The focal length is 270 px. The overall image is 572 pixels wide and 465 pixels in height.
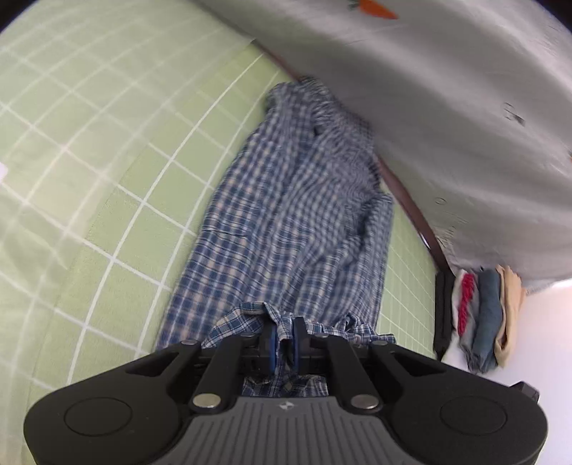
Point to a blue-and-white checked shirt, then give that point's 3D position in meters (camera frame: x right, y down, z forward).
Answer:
[286, 215], at (0.002, -0.045, 0.253)

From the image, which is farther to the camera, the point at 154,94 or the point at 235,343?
the point at 154,94

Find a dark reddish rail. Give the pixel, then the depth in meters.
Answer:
(404, 193), 0.535 meters

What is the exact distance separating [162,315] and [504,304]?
0.728m

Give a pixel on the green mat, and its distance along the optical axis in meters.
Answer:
(89, 150), 0.143 meters

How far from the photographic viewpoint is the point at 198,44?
23.4 centimetres

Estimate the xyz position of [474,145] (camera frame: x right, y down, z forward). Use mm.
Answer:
(337, -208, 351)

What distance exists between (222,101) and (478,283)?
0.706 meters

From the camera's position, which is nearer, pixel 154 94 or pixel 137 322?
pixel 137 322

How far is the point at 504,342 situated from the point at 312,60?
71.1cm

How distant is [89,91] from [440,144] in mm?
509

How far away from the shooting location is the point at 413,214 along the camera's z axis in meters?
0.575

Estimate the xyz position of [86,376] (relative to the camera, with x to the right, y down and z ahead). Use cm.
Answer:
(-12.1, 7.0, 11.9)

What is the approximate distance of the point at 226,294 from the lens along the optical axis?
189mm

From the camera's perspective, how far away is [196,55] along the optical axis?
0.755ft

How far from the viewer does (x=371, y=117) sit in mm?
394

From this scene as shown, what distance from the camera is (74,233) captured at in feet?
0.430

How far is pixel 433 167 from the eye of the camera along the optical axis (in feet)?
1.443

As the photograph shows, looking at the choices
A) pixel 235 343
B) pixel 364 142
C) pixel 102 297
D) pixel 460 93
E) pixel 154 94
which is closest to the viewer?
pixel 235 343

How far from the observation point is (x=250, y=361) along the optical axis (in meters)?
0.093
